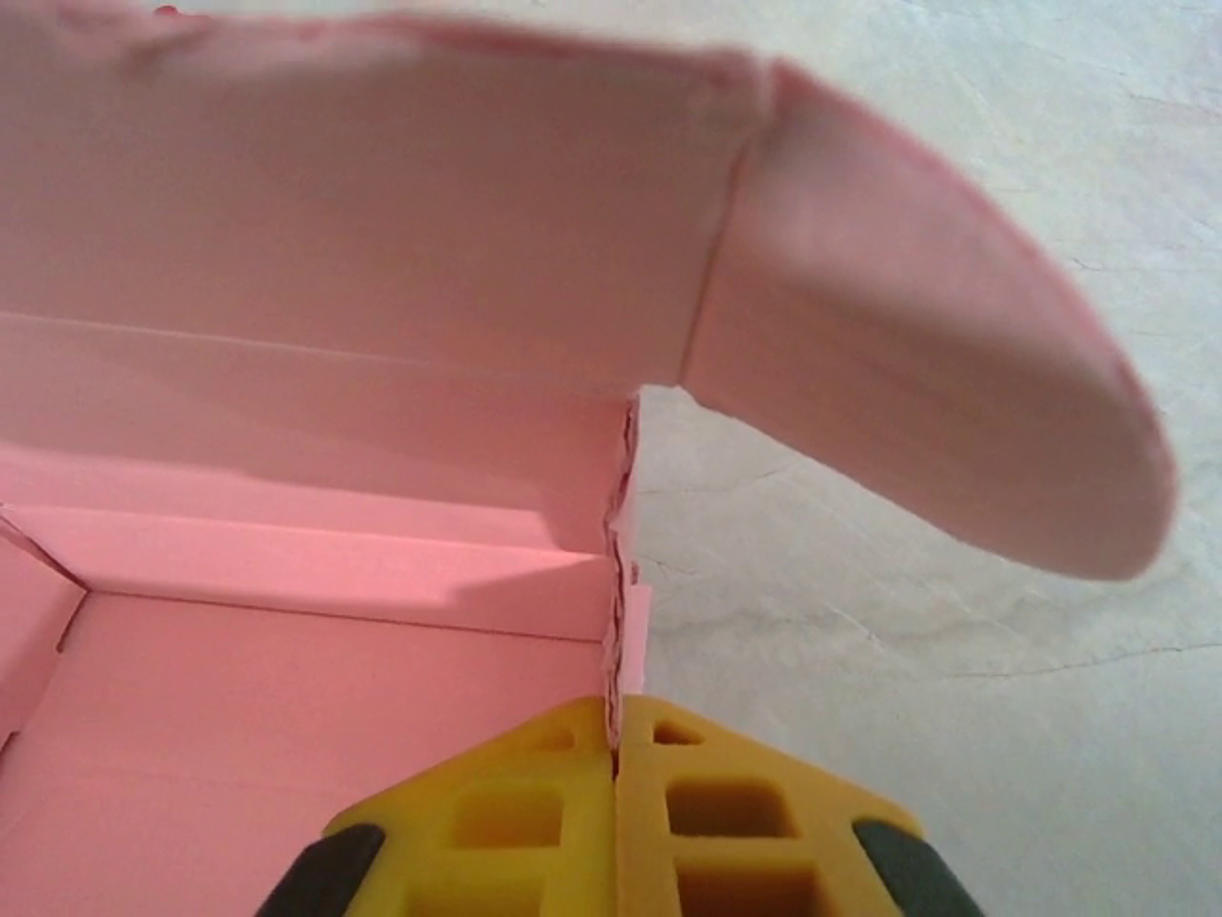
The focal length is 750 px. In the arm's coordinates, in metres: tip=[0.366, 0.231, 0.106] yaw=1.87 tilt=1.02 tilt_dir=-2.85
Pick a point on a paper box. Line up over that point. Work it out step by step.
Paper box: pixel (329, 572)
Spot straight below the gripper: (609, 830)
Gap right in the picture ≈ -0.062 m
Gap up in the picture ≈ 0.050 m
Picture right, in the arm's axes = (cos(yaw), sin(yaw)) = (cos(1.87), sin(1.87)) = (-0.295, 0.956)
Picture up, in the arm's axes = (-sin(yaw), cos(yaw)) = (-0.956, -0.295)
Move = gap right × picture right + gap up × picture up = -0.062 × (-0.295, 0.956) + 0.050 × (-0.956, -0.295) = (-0.030, -0.074) m
New position = tip + move = (0.366, 0.231) + (-0.030, -0.074) = (0.336, 0.157) m
Distance to move = √((-0.030)² + (-0.074)²) = 0.080 m
Lined up to begin with (within 0.02 m)? 0.080 ≥ 0.02, so no
